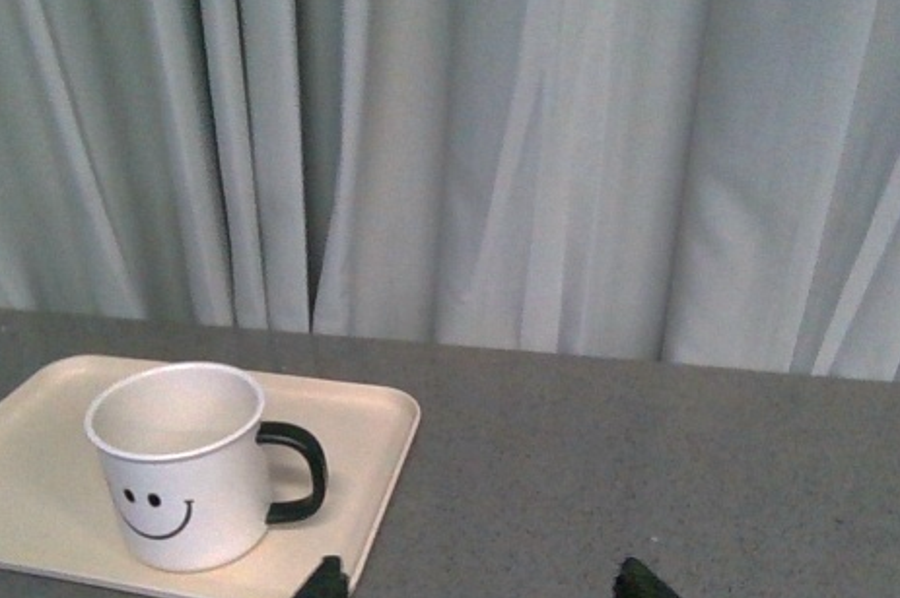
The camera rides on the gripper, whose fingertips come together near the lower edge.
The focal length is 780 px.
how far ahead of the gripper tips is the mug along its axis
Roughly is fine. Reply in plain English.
The along-axis distance from the fingertips to the mug works out to 12 inches.
